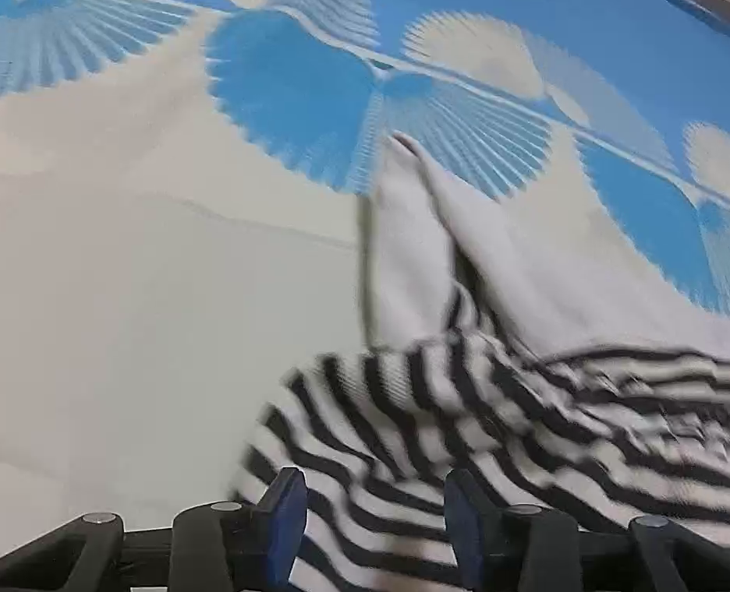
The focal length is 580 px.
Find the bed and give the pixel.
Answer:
(4, 304)

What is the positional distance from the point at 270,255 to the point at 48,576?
0.22m

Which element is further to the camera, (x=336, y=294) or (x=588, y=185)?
(x=588, y=185)

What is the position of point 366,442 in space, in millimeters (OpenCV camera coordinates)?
(1, 56, 218)

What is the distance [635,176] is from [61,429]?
0.44 meters

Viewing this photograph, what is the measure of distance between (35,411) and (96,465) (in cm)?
3.5

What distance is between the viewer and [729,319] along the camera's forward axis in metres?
0.36

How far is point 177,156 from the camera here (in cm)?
30.4

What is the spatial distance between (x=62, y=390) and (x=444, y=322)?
17.4cm

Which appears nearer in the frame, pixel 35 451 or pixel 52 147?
pixel 35 451

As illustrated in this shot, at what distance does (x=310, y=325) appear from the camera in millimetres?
266

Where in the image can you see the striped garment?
(589, 445)

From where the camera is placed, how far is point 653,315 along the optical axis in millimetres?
334

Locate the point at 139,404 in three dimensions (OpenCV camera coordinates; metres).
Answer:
(-0.092, 0.043, 0.222)

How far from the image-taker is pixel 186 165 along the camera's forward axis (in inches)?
11.89

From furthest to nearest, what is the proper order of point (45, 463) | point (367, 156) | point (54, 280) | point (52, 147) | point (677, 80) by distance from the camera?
point (677, 80)
point (367, 156)
point (52, 147)
point (54, 280)
point (45, 463)

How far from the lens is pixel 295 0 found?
1.441 ft

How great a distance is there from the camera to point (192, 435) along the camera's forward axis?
8.72 inches

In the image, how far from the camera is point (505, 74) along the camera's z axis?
1.510ft
